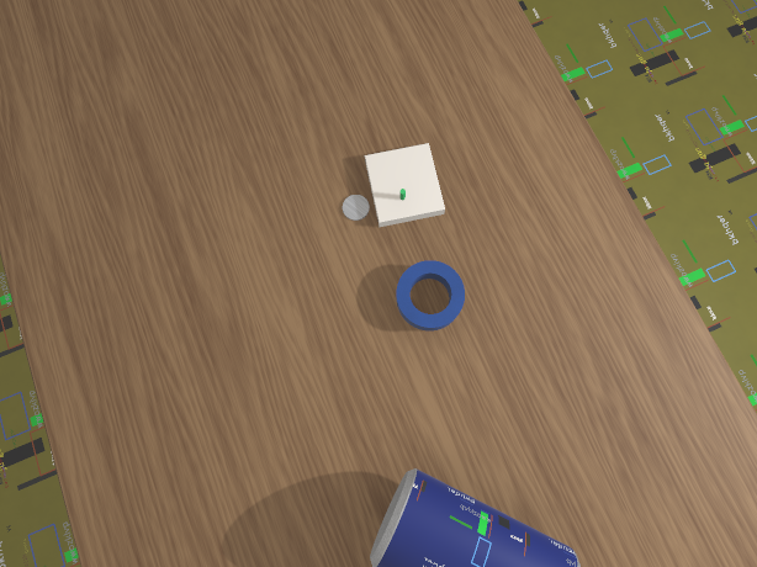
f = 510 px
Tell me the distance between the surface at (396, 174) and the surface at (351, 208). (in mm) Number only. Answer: 47
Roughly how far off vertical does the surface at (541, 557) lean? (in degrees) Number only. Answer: 46
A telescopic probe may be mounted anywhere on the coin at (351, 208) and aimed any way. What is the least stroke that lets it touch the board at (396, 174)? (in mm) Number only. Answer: 4
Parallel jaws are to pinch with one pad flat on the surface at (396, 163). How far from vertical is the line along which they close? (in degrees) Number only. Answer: 0
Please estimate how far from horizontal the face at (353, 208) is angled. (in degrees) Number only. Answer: 0
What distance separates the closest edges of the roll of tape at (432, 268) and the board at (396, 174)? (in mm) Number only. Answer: 41
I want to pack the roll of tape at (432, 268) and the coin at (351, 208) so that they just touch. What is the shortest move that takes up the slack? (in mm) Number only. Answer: 60
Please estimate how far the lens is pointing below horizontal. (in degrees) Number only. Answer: 77
